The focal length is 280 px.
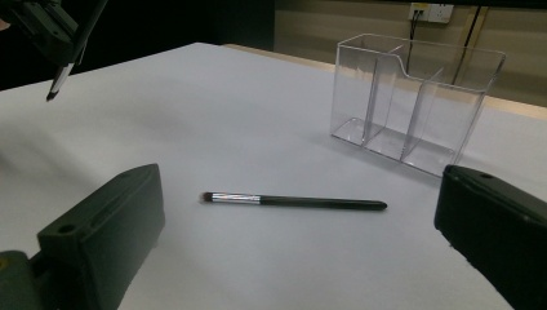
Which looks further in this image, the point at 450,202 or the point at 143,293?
the point at 143,293

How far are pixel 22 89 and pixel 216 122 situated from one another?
0.377m

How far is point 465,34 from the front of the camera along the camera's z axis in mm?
1204

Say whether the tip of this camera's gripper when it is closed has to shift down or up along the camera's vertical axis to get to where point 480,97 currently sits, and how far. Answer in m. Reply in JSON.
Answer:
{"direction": "up", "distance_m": 0.049}

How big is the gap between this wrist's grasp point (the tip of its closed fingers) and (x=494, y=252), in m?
0.066

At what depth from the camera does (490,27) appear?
1.146 m

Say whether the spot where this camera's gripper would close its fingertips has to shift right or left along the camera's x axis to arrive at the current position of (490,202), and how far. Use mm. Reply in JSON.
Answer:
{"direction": "right", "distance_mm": 46}

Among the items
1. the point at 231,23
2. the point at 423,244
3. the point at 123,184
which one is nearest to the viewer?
the point at 123,184

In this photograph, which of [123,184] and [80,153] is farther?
[80,153]

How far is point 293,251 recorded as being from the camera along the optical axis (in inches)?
7.73

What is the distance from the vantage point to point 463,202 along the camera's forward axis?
0.256ft

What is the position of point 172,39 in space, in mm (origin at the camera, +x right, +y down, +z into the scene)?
(-358, -408, 992)

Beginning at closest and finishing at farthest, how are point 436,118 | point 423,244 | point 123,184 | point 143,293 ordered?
point 123,184, point 143,293, point 423,244, point 436,118

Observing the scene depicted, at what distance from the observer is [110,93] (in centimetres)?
44.4

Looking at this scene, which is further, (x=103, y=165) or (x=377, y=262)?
(x=103, y=165)

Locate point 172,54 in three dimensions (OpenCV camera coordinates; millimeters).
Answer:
(-225, -221, 623)

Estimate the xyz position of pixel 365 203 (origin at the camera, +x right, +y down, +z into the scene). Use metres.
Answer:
(0.074, 0.040, 0.225)

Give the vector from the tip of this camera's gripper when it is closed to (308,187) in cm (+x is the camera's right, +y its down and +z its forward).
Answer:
(2.3, 2.4, 13.8)

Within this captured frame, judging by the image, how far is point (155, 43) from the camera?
947 millimetres

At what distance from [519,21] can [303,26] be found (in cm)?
98.2

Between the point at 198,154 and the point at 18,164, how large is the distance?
0.616 ft

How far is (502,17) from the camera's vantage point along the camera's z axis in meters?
1.108

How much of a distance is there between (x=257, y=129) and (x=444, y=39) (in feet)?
4.295

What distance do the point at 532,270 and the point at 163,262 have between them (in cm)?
19.3

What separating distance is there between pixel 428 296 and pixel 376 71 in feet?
0.589

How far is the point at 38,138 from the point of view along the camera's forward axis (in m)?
0.334

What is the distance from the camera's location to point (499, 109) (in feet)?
1.305
